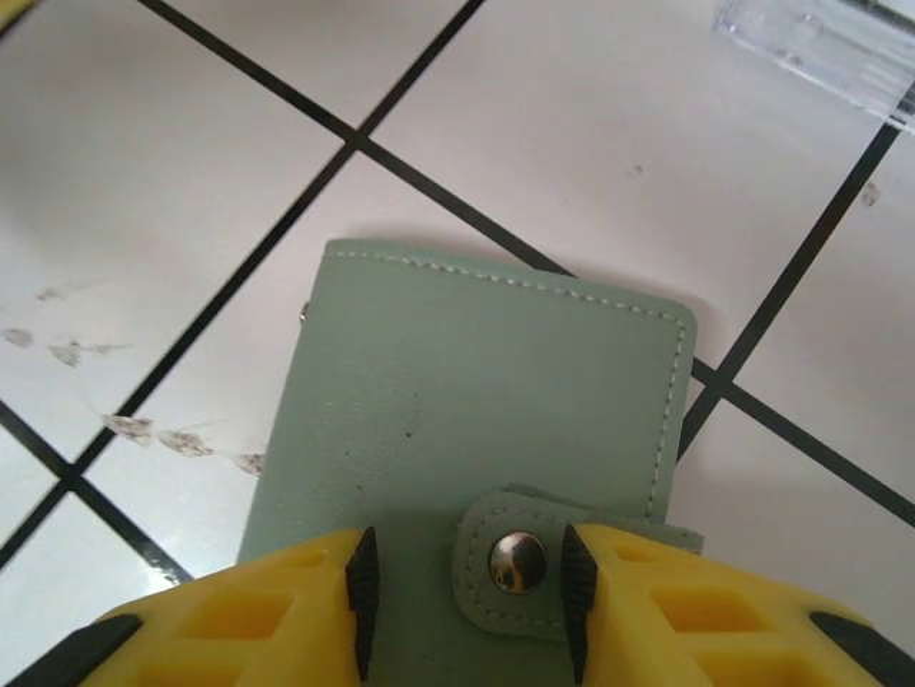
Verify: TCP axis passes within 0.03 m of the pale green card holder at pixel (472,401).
Yes.
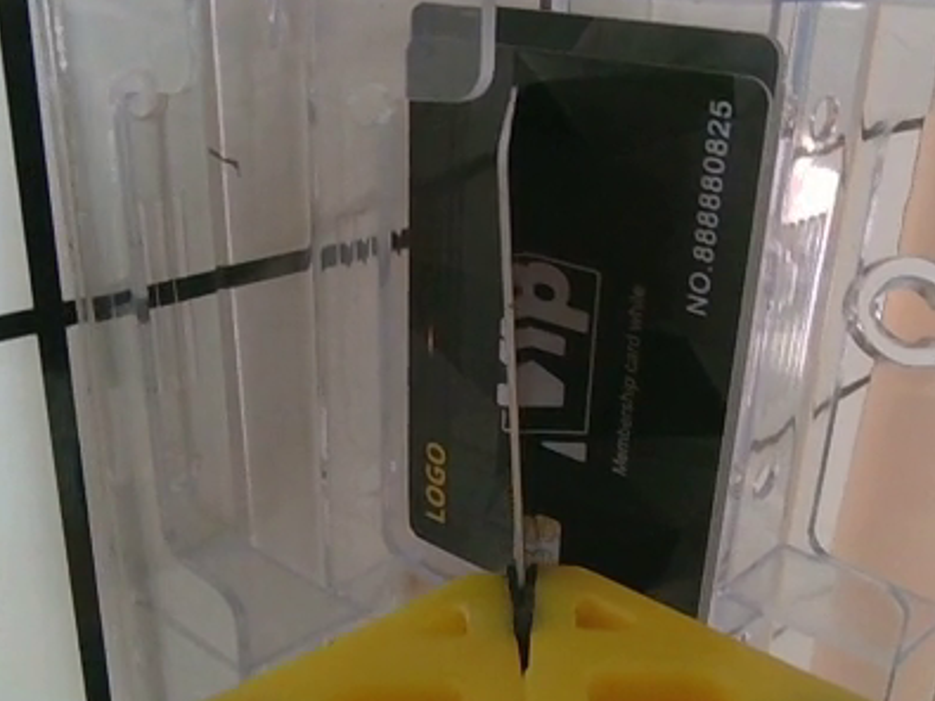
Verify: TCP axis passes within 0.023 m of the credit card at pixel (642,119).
No.
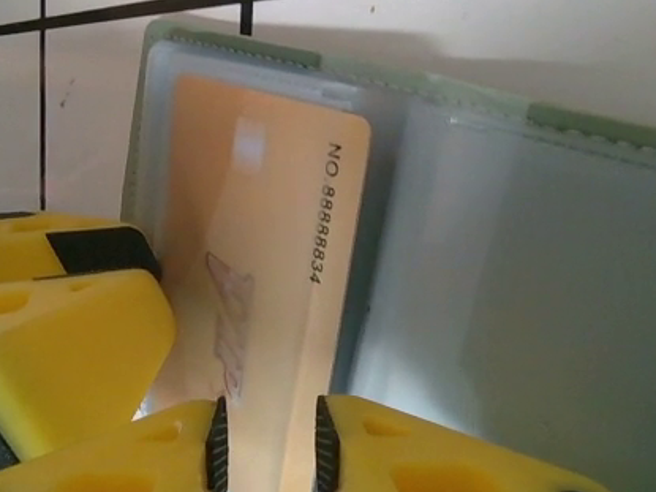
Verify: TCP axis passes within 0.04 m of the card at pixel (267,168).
Yes.
